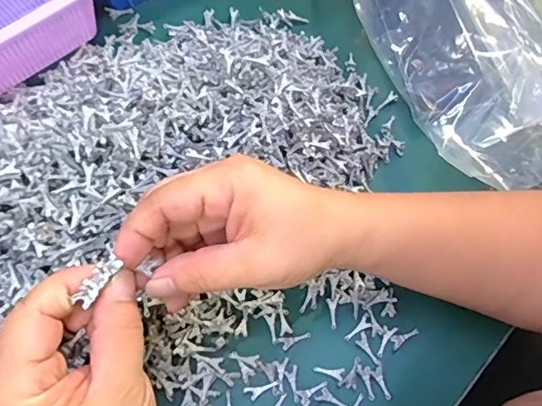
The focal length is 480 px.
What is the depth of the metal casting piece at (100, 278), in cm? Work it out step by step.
Edges: (114, 253), (73, 304)
Actual size ~ 3.0 cm
Size in the image = sqrt((114 - 73)**2 + (304 - 253)**2) = 65 px
Depth = focal length * actual size / size in the image = 480 * 3.0 / 65 = 22.2 cm
